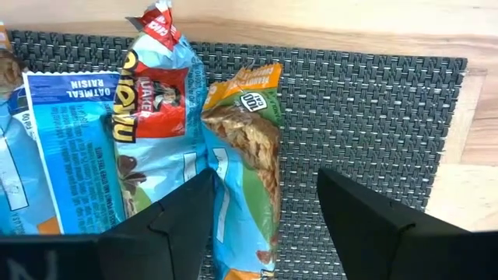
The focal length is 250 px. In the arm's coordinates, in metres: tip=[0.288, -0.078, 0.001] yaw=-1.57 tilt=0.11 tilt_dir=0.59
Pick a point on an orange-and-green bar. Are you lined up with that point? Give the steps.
Orange-and-green bar: pixel (245, 148)
Going straight down, the gripper lands at: (272, 180)
Gap right in the picture ≈ -0.011 m
Gap up in the picture ≈ 0.018 m
Picture right, in the arm's axes = (cos(yaw), sin(yaw)) = (cos(-1.57), sin(-1.57)) = (0.001, -1.000)
Picture up, in the arm's axes = (-sin(yaw), cos(yaw)) = (1.000, 0.001)
Move = gap right * picture right + gap up * picture up = -0.011 * (0.001, -1.000) + 0.018 * (1.000, 0.001) = (0.018, 0.011) m
Target = tip + move = (0.288, -0.078) + (0.018, 0.011) = (0.306, -0.067) m
Distance to move = sqrt(0.018^2 + 0.011^2) = 0.021 m
Lined up (within 0.02 m)? 0.021 >= 0.02, so no
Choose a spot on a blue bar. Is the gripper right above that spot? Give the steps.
Blue bar: pixel (70, 148)
Going straight down, the gripper lands at: (272, 180)
Gap right in the picture ≈ -0.077 m
Gap up in the picture ≈ 0.017 m
Picture right, in the arm's axes = (cos(yaw), sin(yaw)) = (cos(-1.57), sin(-1.57)) = (0.001, -1.000)
Picture up, in the arm's axes = (-sin(yaw), cos(yaw)) = (1.000, 0.001)
Move = gap right * picture right + gap up * picture up = -0.077 * (0.001, -1.000) + 0.017 * (1.000, 0.001) = (0.017, 0.077) m
Target = tip + move = (0.288, -0.078) + (0.017, 0.077) = (0.305, -0.001) m
Distance to move = sqrt(0.017^2 + 0.077^2) = 0.079 m
Lined up (within 0.02 m)? 0.079 >= 0.02, so no
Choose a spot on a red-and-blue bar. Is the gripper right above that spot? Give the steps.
Red-and-blue bar: pixel (155, 109)
Going straight down, the gripper lands at: (272, 180)
Gap right in the picture ≈ -0.044 m
Gap up in the picture ≈ 0.032 m
Picture right, in the arm's axes = (cos(yaw), sin(yaw)) = (cos(-1.57), sin(-1.57)) = (0.001, -1.000)
Picture up, in the arm's axes = (-sin(yaw), cos(yaw)) = (1.000, 0.001)
Move = gap right * picture right + gap up * picture up = -0.044 * (0.001, -1.000) + 0.032 * (1.000, 0.001) = (0.032, 0.044) m
Target = tip + move = (0.288, -0.078) + (0.032, 0.044) = (0.320, -0.034) m
Distance to move = sqrt(0.032^2 + 0.044^2) = 0.054 m
Lined up (within 0.02 m)? 0.054 >= 0.02, so no
